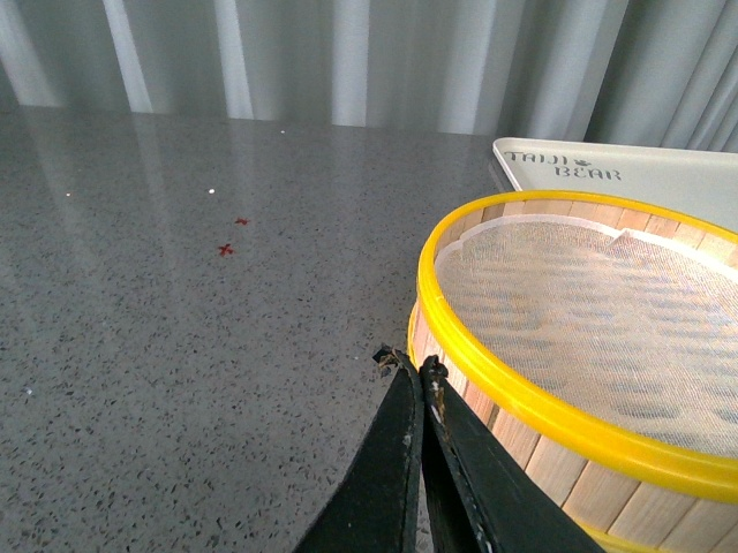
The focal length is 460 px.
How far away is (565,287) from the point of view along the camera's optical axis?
0.954 feet

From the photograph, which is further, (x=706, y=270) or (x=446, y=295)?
(x=706, y=270)

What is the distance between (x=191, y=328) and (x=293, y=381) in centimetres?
8.0

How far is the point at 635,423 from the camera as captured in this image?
0.206 meters

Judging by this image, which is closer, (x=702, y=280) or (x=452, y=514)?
(x=452, y=514)

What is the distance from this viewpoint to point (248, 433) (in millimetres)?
224

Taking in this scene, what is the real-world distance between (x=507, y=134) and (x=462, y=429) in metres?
0.657

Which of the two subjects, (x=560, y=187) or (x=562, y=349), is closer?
(x=562, y=349)

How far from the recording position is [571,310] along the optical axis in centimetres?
27.3

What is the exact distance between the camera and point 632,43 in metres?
0.581

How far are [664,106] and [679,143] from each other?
65mm

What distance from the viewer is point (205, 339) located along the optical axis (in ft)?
0.910

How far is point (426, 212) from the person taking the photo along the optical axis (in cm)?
43.6

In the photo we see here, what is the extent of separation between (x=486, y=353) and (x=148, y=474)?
158mm

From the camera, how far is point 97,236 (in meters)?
0.372

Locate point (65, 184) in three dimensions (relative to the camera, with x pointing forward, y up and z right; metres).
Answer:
(0.450, 0.097, -0.300)

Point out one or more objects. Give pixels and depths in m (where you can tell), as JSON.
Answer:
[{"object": "wooden steamer basket", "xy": [542, 403], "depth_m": 0.167}, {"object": "tray", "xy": [646, 173]}]

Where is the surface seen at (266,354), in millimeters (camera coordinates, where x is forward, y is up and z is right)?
(270, -41, -60)
